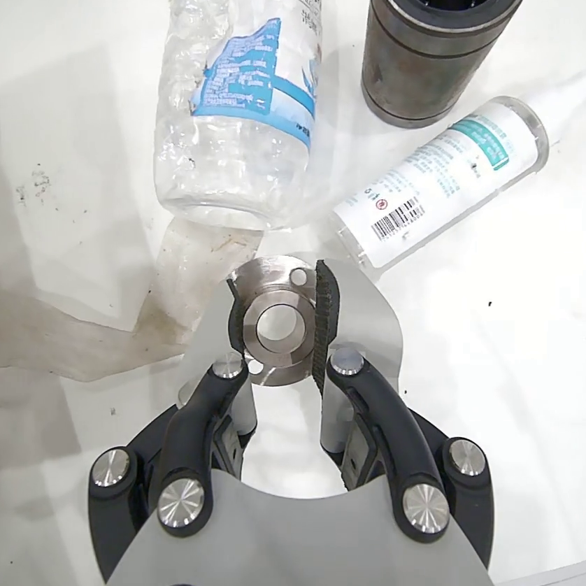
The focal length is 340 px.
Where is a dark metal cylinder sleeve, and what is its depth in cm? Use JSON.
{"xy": [440, 22], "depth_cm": 10.3}
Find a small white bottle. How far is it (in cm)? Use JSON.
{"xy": [448, 184], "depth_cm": 13.5}
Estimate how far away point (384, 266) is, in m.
0.145
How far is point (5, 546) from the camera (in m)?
0.192
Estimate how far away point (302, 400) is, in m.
0.179
